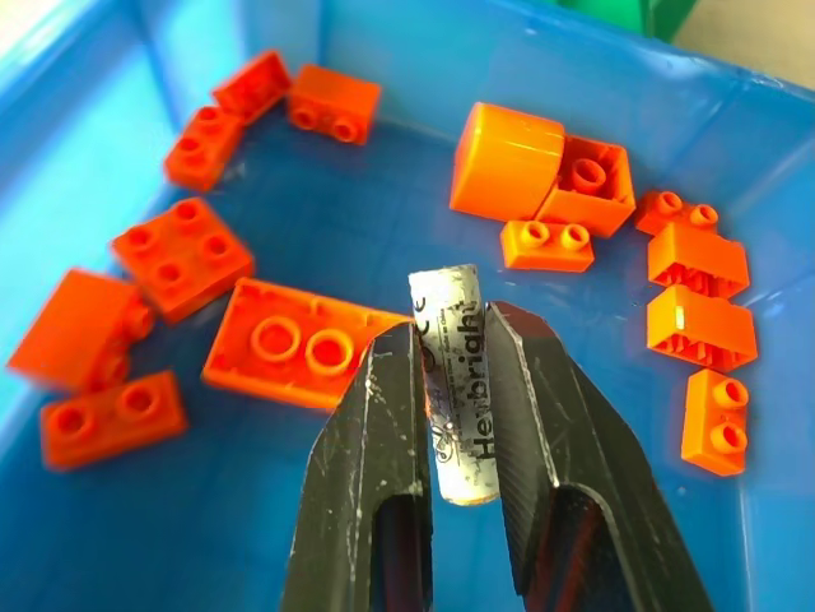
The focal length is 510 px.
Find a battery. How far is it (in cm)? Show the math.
Location: (457, 384)
Edge pixels: (442, 267), (477, 503)
Size in pixels = √((477 - 442)² + (503 - 267)²) = 239 px
Real size ≈ 4.8 cm
Depth = focal length · real size / size in pixels = 510 · 4.8 / 239 = 10.2 cm
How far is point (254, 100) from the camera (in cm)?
18.4
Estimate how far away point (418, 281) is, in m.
0.100
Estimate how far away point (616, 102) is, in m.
0.172
